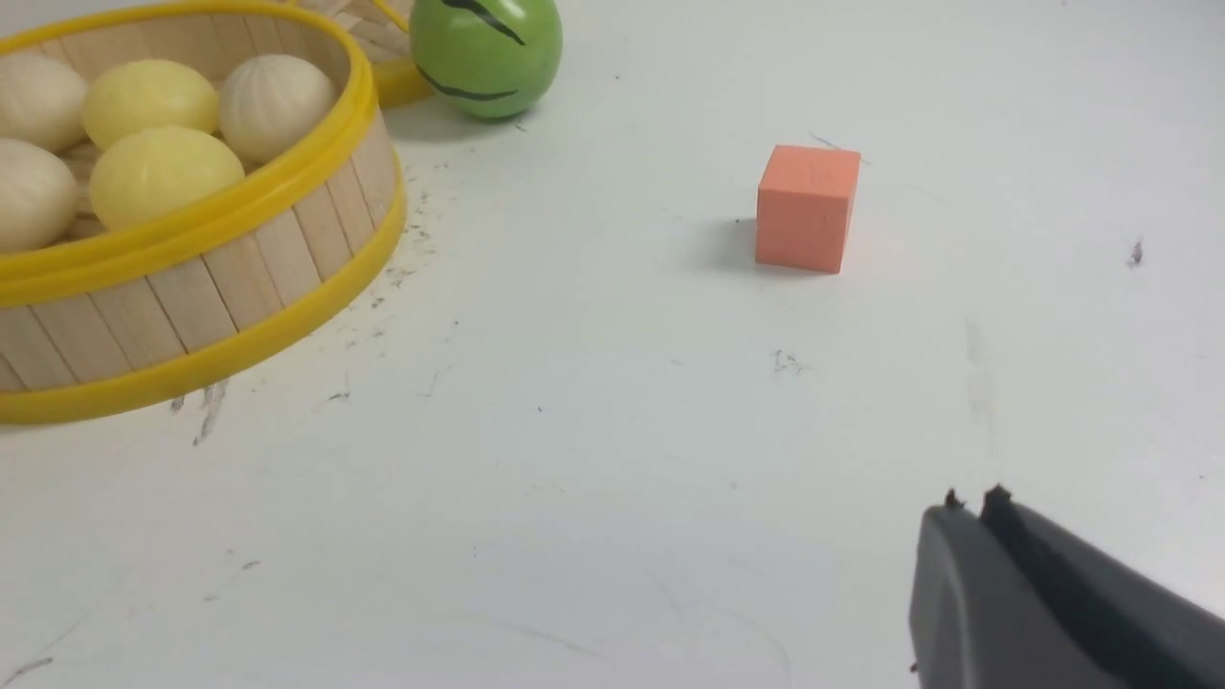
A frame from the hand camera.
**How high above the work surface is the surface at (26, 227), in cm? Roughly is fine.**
4

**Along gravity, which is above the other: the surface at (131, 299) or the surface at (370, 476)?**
surface at (131, 299)

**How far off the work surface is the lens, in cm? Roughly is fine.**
22

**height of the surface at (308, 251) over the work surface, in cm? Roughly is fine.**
3

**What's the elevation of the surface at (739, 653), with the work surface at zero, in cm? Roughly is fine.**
0

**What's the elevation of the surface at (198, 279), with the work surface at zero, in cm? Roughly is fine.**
4

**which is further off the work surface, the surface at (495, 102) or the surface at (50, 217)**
surface at (50, 217)

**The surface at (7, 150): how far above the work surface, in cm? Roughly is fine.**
6

